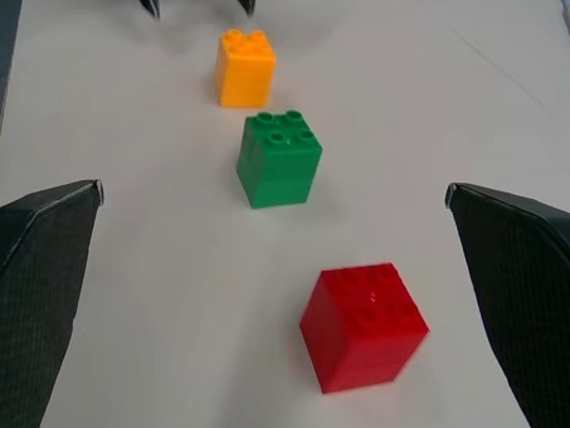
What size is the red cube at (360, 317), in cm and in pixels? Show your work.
True span ≈ 4.6 cm
Opposite edges: (343, 268), (383, 383)
Apparent span = √((383 − 343)² + (383 − 268)²) = 122 px
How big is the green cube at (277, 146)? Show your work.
True span ≈ 4.7 cm
Opposite edges: (275, 113), (282, 205)
Apparent span = √((282 − 275)² + (205 − 113)²) = 92 px
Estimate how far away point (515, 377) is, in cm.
7.6
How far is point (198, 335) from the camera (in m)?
0.193
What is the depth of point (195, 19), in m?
0.399
